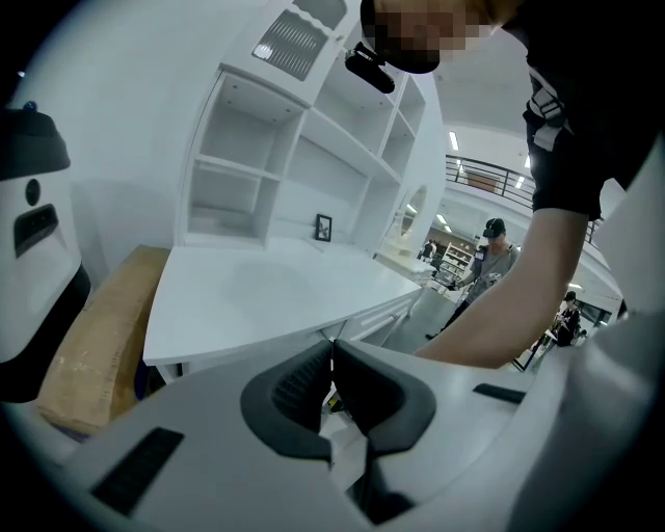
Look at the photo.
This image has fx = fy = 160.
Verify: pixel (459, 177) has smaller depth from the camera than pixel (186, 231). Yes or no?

no

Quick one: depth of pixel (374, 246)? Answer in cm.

around 109.4 cm

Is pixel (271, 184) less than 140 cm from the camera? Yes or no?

yes

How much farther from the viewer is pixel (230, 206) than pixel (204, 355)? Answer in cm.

around 43.5 cm

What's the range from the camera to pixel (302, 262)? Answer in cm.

around 59.7 cm

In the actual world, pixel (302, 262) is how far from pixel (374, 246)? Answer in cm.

around 65.9 cm

